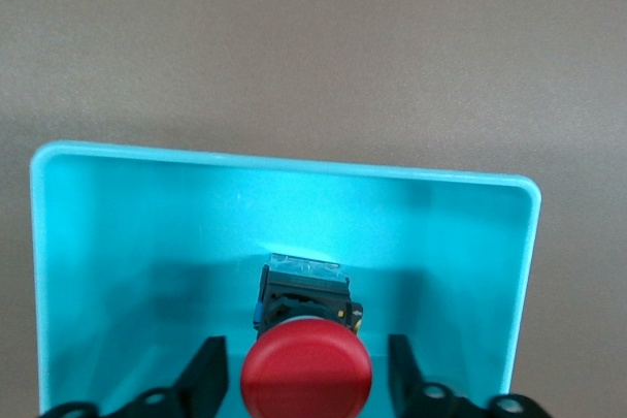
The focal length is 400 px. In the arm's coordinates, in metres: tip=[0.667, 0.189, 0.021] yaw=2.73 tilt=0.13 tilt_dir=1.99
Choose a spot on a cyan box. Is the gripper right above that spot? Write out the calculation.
Cyan box: at (124, 250)
Spot straight below the gripper: (308, 353)
Gap right in the image ≈ -0.068 m
Gap up in the image ≈ 0.048 m
Image right, in the arm's axes = (cos(yaw), sin(yaw)) = (cos(2.73), sin(2.73)) = (-0.916, 0.400)
Image up, in the arm's axes = (-sin(yaw), cos(yaw)) = (-0.400, -0.916)
Move = gap right × image right + gap up × image up = -0.068 × (-0.916, 0.400) + 0.048 × (-0.400, -0.916) = (0.043, -0.071) m
Goal = tip + move = (0.667, 0.189) + (0.043, -0.071) = (0.710, 0.118) m
Distance to move = √(0.043² + (-0.071)²) = 0.083 m
Lined up (within 0.02 m)? 0.083 ≥ 0.02, so no
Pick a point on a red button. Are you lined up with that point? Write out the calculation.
Red button: at (306, 384)
Spot straight below the gripper: (308, 353)
Gap right in the image ≈ -0.001 m
Gap up in the image ≈ 0.020 m (measured in the arm's xy plane; from this camera angle, the point appears below the landing spot)
Image right, in the arm's axes = (cos(yaw), sin(yaw)) = (cos(2.73), sin(2.73)) = (-0.916, 0.400)
Image up, in the arm's axes = (-sin(yaw), cos(yaw)) = (-0.400, -0.916)
Move = gap right × image right + gap up × image up = -0.001 × (-0.916, 0.400) + 0.020 × (-0.400, -0.916) = (-0.007, -0.019) m
Goal = tip + move = (0.667, 0.189) + (-0.007, -0.019) = (0.660, 0.170) m
Distance to move = √((-0.007)² + (-0.019)²) = 0.02025 m
Lined up (within 0.02 m)? 0.02025 ≥ 0.02, so no
